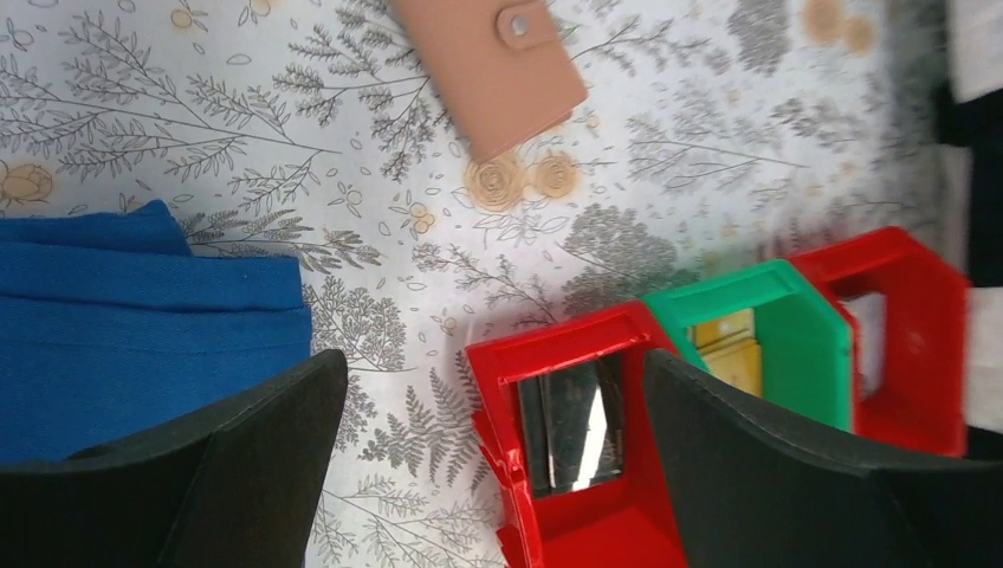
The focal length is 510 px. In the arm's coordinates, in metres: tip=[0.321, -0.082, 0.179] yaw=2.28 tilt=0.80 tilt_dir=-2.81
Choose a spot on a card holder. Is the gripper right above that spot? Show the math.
Card holder: at (496, 62)
Spot straight below the gripper: (400, 282)
Offset right in the image ≈ 0.049 m
Offset up in the image ≈ 0.121 m
Image right, in the arm's axes = (cos(yaw), sin(yaw)) = (cos(2.28), sin(2.28)) = (-0.651, 0.759)
Image up, in the arm's axes = (-sin(yaw), cos(yaw)) = (-0.759, -0.651)
Move = offset right × image right + offset up × image up = 0.049 × (-0.651, 0.759) + 0.121 × (-0.759, -0.651) = (-0.124, -0.042) m
Goal = tip + move = (0.321, -0.082) + (-0.124, -0.042) = (0.197, -0.124) m
Distance to move = √((-0.124)² + (-0.042)²) = 0.131 m
Lined up (within 0.02 m)? 0.131 ≥ 0.02, so no
